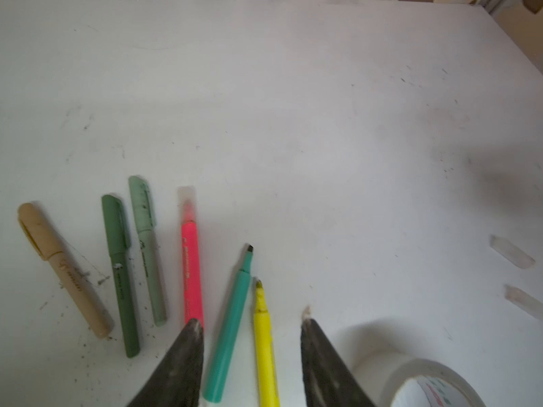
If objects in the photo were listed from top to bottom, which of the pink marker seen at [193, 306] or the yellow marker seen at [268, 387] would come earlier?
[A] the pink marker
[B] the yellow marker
[A] the pink marker
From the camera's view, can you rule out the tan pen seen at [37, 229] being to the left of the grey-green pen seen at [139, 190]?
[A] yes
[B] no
[B] no
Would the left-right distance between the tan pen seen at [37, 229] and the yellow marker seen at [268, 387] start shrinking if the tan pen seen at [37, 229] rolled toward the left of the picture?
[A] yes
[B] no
[B] no
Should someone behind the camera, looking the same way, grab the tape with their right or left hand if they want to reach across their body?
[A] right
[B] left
[B] left
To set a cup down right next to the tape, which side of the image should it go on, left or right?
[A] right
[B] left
[A] right
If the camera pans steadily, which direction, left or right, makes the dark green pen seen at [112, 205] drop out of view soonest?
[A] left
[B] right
[B] right
